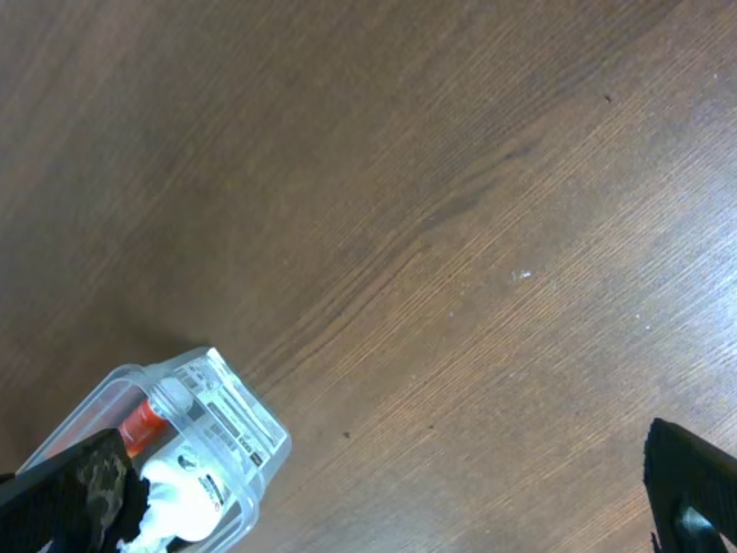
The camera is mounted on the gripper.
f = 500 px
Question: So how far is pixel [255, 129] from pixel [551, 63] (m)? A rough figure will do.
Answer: 0.21

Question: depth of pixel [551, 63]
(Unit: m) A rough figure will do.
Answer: 0.32

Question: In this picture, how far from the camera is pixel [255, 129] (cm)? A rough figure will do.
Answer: 37

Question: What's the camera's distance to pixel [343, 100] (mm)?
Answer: 355

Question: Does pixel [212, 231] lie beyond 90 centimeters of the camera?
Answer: nope

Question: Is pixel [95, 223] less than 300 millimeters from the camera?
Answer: nope

